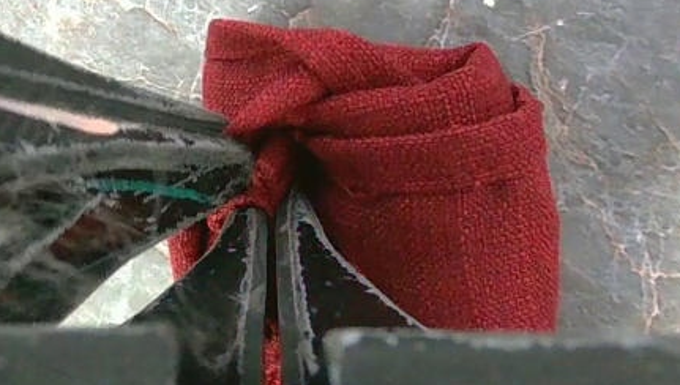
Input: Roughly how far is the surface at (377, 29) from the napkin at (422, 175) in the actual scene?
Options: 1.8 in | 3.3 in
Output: 1.8 in
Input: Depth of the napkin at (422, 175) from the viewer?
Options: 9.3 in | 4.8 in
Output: 4.8 in
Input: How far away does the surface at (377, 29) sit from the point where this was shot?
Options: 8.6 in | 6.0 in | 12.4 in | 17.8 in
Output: 6.0 in
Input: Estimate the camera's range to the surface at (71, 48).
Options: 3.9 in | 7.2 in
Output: 7.2 in
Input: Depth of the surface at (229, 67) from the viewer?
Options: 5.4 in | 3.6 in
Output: 5.4 in
